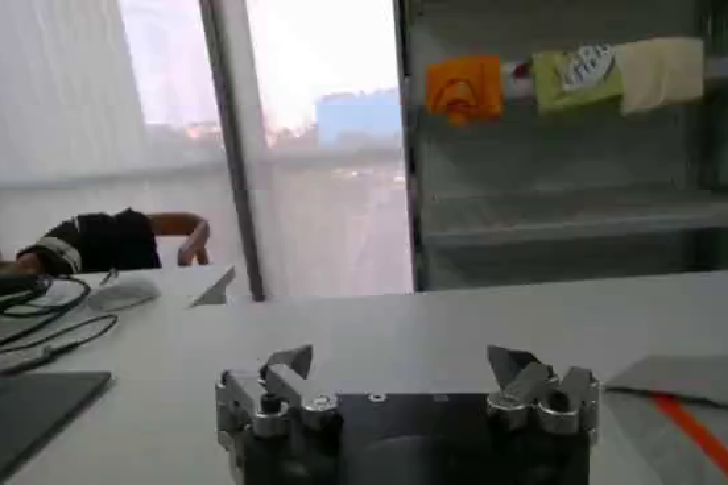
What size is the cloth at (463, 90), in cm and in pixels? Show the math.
True size ≈ 17.7 cm
Opposite edges: (426, 94), (501, 87)
Size in the image = √((501 - 426)² + (94 - 87)²) = 75 px
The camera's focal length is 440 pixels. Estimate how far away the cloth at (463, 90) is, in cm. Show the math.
Depth = focal length × true size / size in the image = 440 × 17.7 / 75 = 103.8 cm
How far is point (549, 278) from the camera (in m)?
1.511
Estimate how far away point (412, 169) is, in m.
0.996
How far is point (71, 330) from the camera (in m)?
0.605
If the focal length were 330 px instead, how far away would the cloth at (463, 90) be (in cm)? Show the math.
Depth = focal length × true size / size in the image = 330 × 17.7 / 75 = 77.9 cm
